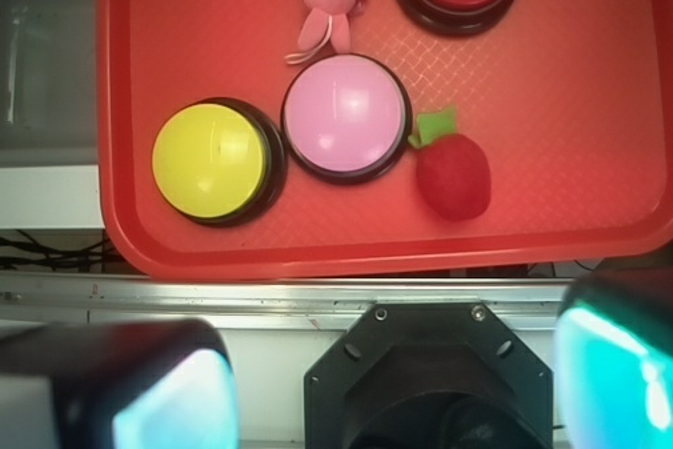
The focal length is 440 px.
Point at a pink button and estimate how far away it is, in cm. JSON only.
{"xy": [345, 112], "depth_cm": 26.5}
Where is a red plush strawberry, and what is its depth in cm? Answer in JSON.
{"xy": [453, 176], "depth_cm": 26.2}
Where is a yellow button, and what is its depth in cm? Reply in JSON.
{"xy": [212, 157], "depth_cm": 26.3}
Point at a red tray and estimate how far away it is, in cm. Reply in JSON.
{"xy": [579, 128], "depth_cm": 29.8}
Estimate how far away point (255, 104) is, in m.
0.291
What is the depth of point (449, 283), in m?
0.283
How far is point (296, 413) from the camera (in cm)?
28.1
